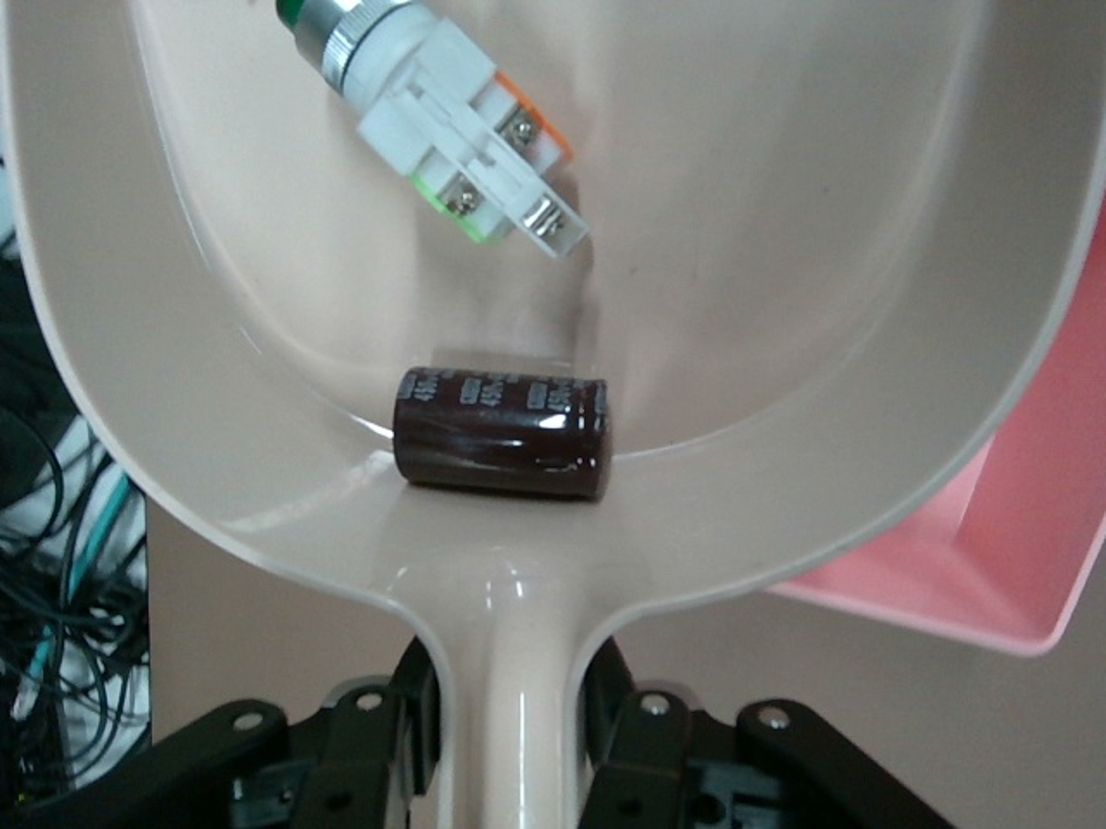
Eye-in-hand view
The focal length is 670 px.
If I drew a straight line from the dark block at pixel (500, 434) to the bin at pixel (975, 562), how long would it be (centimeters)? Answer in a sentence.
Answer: Measured point to point, the dark block at pixel (500, 434) and the bin at pixel (975, 562) are 34 cm apart.
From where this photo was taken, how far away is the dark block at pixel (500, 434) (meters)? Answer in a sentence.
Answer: Looking through the camera, the dark block at pixel (500, 434) is about 0.17 m away.
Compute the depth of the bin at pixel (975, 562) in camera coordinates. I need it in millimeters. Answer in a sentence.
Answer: The distance from the camera to the bin at pixel (975, 562) is 379 mm.
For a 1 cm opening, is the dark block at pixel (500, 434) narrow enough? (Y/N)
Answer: N
